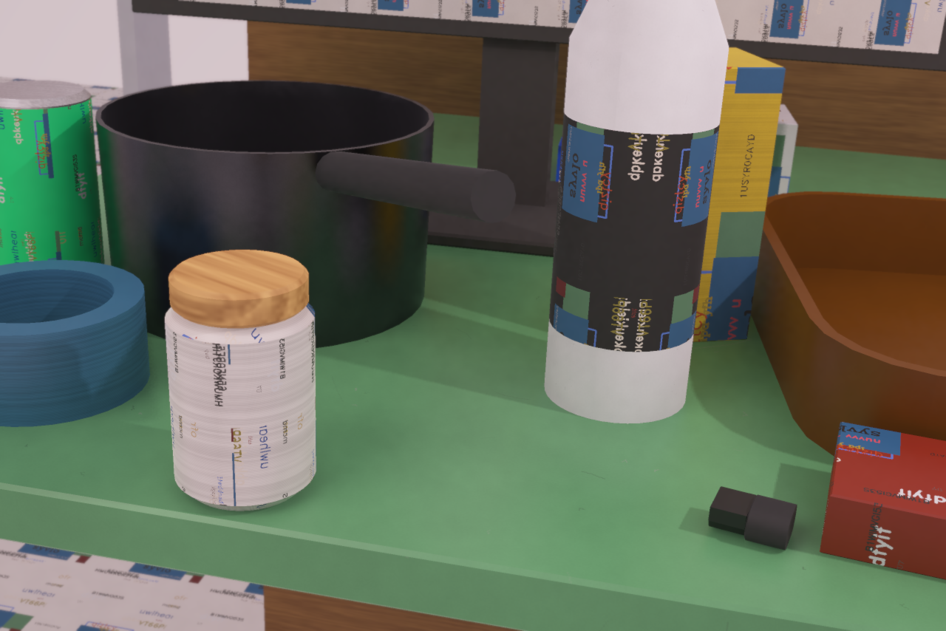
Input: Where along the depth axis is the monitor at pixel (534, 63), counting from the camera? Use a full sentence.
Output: From the lens, the monitor at pixel (534, 63) is about 34.3 inches away.
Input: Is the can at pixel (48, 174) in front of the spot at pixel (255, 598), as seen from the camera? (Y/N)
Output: Y
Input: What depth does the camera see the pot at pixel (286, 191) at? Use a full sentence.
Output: The photo places the pot at pixel (286, 191) at a depth of 24.6 inches.
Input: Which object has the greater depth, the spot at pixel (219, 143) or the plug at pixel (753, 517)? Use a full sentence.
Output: Between the spot at pixel (219, 143) and the plug at pixel (753, 517), the more distant from the lens is the spot at pixel (219, 143).
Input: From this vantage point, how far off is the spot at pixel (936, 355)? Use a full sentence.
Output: From where the picture was taken, the spot at pixel (936, 355) is about 27.1 inches away.
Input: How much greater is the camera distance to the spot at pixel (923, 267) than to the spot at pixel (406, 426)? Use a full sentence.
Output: From the viewpoint, the spot at pixel (923, 267) is farther than the spot at pixel (406, 426) by approximately 9.4 inches.
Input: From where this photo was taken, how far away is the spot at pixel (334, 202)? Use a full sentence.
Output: The z-distance from the camera to the spot at pixel (334, 202) is 25.1 inches.
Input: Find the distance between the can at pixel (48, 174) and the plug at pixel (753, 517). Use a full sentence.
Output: The Euclidean distance from the can at pixel (48, 174) to the plug at pixel (753, 517) measures 17.9 inches.
